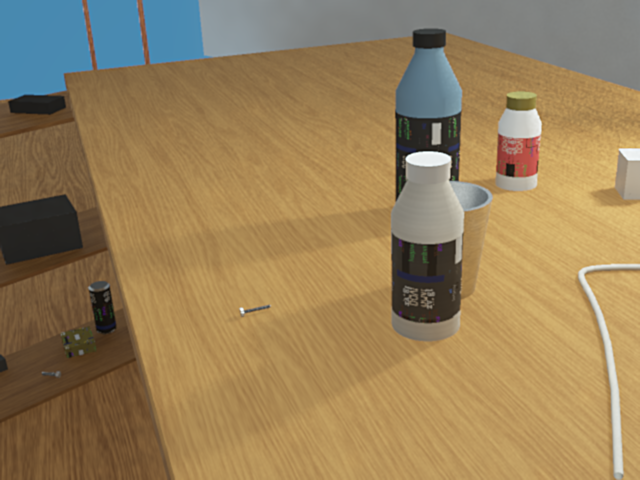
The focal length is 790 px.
i need the depth for point (419,102) 28.0 inches
Looking at this photo, what's the depth of the bottle seen at (426,251)? 21.2 inches
Give the depth of point (519,119) relative to the camera. 31.8 inches
Estimate how far from the lens point (496,201) is. 31.9 inches
What is the depth value of point (246,184)? 35.0 inches
